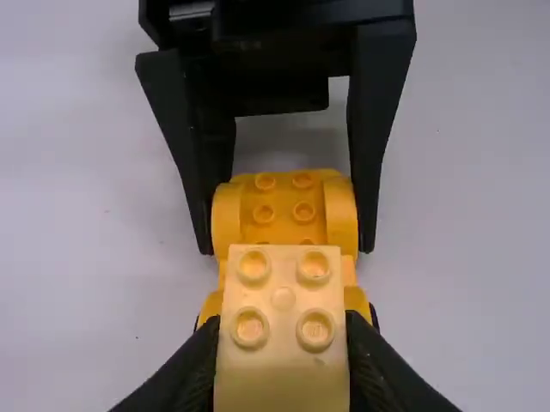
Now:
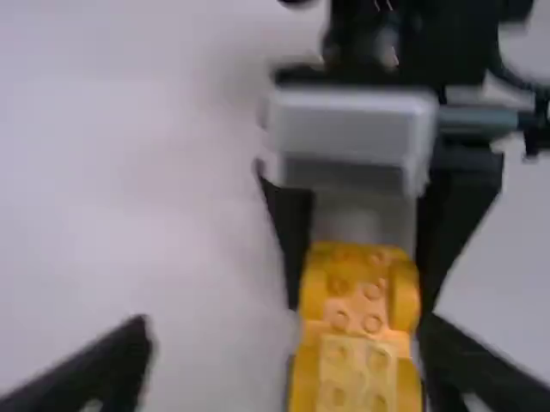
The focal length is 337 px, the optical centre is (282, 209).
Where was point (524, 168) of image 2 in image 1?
[452, 112]
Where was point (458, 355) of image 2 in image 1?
on the gripper
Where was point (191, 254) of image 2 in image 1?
[90, 233]
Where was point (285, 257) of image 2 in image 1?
[187, 199]
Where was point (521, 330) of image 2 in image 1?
[478, 265]
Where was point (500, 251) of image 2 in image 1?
[442, 189]
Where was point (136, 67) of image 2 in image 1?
[42, 62]
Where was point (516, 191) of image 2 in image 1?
[448, 132]
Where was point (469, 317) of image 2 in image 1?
[419, 259]
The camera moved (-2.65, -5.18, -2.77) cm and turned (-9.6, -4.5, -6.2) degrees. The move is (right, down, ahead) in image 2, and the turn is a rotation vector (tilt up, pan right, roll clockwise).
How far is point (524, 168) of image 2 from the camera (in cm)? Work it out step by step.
In image 1: (452, 112)
Lens distortion: small
Without the rotation = (452, 112) rotated by (9.6, 4.5, 6.2) degrees = (513, 64)
Disparity in y = 64 − 168 = -104 px
Pixels from centre = 64 − 209 = -145 px
Depth = (focal length × move down − pixels from centre × move ahead) ÷ disparity = (337 × (-5.18) − (-145) × (-2.77)) ÷ (-104) = (-1745.66 − 401.65) ÷ (-104) = -2147.31 ÷ (-104) = 20.6 cm
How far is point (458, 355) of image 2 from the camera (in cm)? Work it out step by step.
In image 1: it moves with the camera, so can't triangulate
Estimated depth ≈ 7.0 cm
